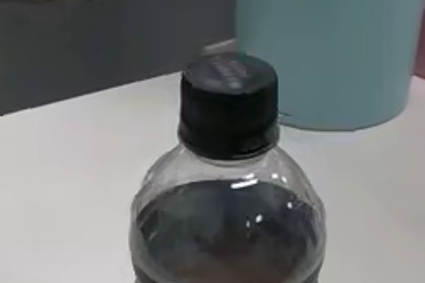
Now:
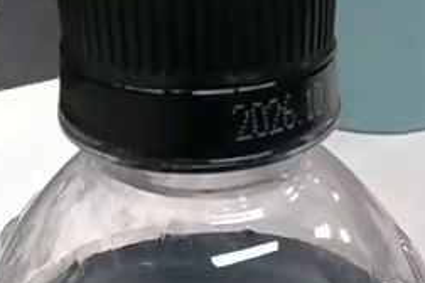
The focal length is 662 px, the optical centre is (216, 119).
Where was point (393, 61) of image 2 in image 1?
[340, 75]
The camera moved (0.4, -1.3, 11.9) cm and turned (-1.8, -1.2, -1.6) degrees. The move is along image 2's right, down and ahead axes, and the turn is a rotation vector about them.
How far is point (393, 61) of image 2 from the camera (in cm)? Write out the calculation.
Match in image 1: (340, 75)
Lens distortion: small
Corrected for the turn = (340, 75) rotated by (1.8, 1.2, 1.6) degrees = (356, 58)
Shift in x = 356 - 393 = -37 px
Pixels from centre = 356 - 216 = 140 px
Depth = (focal length * move right - pixels from centre * move ahead) / shift = (662 * 0.4 - 140 * 11.9) / (-37) = (264.8 - 1666) / (-37) = -1401.2 / (-37) = 37.9 cm
